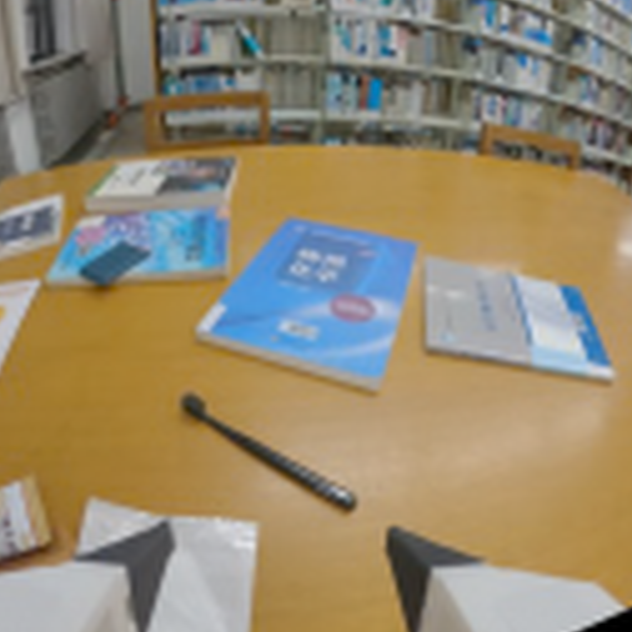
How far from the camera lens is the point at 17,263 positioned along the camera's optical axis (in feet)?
1.833

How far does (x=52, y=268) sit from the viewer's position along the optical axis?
531 mm

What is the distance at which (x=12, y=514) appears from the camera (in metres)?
0.267

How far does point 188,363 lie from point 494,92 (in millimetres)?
2876

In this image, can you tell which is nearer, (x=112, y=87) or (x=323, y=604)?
(x=323, y=604)

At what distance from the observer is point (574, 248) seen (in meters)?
0.712

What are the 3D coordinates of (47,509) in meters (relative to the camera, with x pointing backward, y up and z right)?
(-0.289, -0.161, -0.219)

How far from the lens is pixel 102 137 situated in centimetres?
340.3

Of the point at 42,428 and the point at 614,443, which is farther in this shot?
the point at 614,443

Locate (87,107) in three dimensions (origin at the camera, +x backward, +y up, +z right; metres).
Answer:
(-3.312, 1.958, -2.045)

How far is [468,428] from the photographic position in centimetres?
39.6

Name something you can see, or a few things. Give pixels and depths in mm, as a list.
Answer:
- blue booklet (313,298): 514 mm
- worktop (539,468): 362 mm
- white sheet (203,604): 249 mm

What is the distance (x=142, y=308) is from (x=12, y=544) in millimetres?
316

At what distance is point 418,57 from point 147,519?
2.727 metres

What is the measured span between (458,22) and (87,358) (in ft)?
9.759

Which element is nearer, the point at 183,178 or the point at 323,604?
the point at 323,604

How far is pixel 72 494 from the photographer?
305 millimetres

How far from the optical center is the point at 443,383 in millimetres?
439
